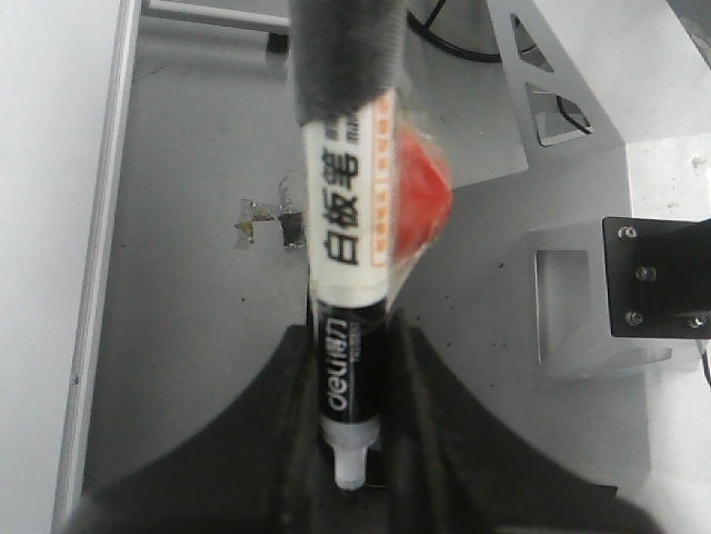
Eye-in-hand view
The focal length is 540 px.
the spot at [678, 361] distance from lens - 16.4 inches
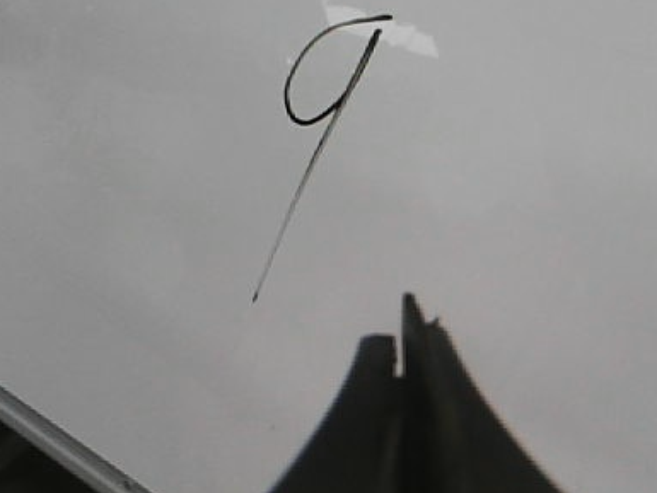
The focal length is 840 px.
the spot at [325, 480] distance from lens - 3.1 inches
